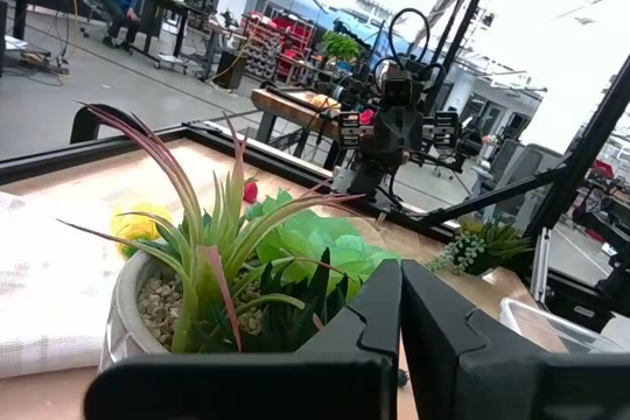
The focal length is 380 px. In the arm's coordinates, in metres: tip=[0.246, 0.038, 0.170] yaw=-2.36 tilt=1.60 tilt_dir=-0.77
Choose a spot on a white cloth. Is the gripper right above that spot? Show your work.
White cloth: at (43, 291)
Spot straight below the gripper: below the picture
Gap right in the picture ≈ -0.194 m
Gap up in the picture ≈ 0.134 m
Picture right, in the arm's axes = (cos(yaw), sin(yaw)) = (cos(-2.36), sin(-2.36)) = (-0.710, -0.704)
Picture up, in the arm's axes = (-sin(yaw), cos(yaw)) = (0.704, -0.710)
Move = gap right · picture right + gap up · picture up = -0.194 · (-0.710, -0.704) + 0.134 · (0.704, -0.710) = (0.232, 0.041) m
New position = tip + move = (0.246, 0.038) + (0.232, 0.041) = (0.478, 0.079) m
Length of the move = √(0.232² + 0.041²) = 0.236 m
Lined up (within 0.02 m)? 0.236 ≥ 0.02, so no
